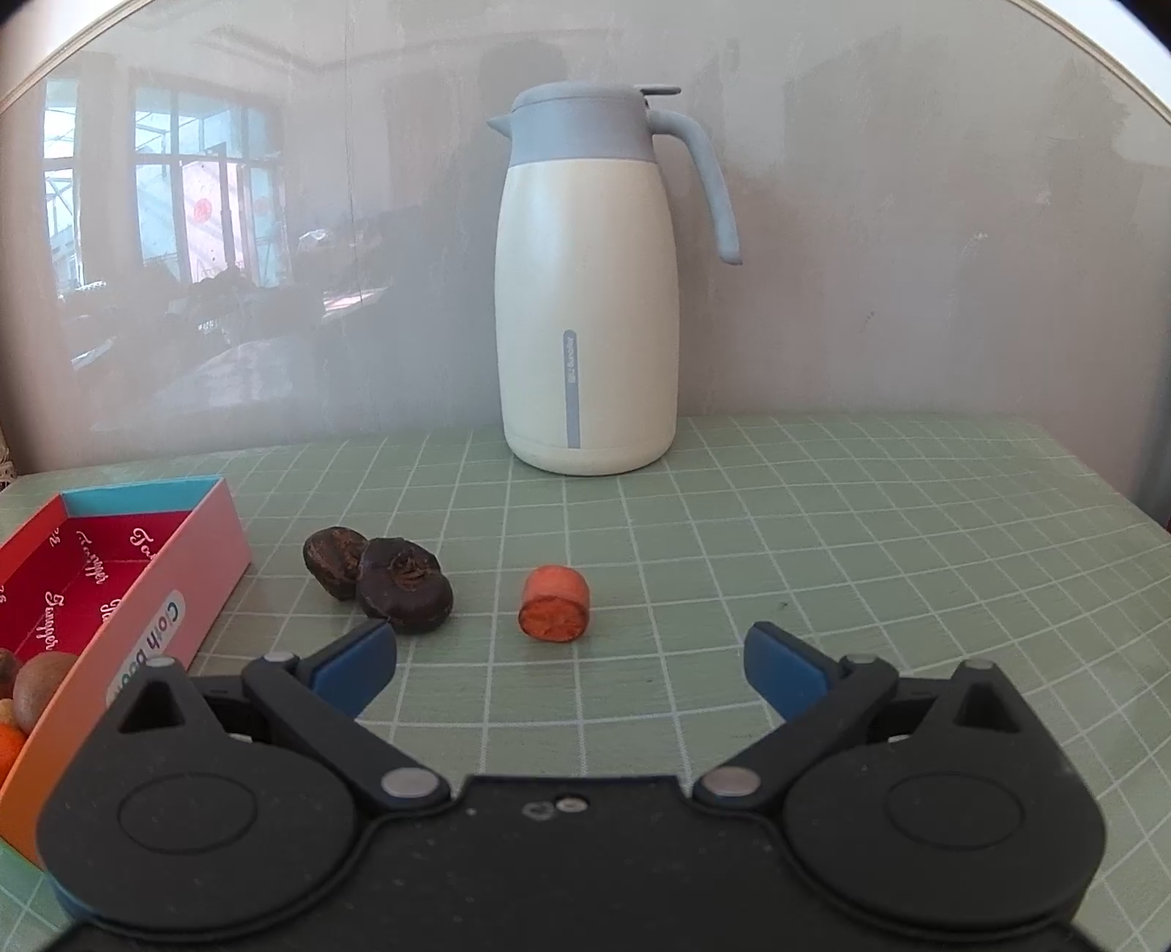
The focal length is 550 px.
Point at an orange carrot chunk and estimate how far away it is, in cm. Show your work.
Location: (555, 600)
Opposite edges: (551, 641), (558, 565)
Apparent span = √((558 − 551)² + (641 − 565)²) = 76 px
True span ≈ 3.3 cm
Depth = focal length × true span ÷ apparent span = 550 × 3.3 ÷ 76 = 23.9 cm
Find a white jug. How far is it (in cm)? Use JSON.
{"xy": [587, 275], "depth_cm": 31.2}
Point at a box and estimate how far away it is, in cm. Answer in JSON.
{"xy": [116, 576], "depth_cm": 26.8}
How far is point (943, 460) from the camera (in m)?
0.376
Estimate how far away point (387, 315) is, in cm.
44.1
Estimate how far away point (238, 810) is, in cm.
4.5
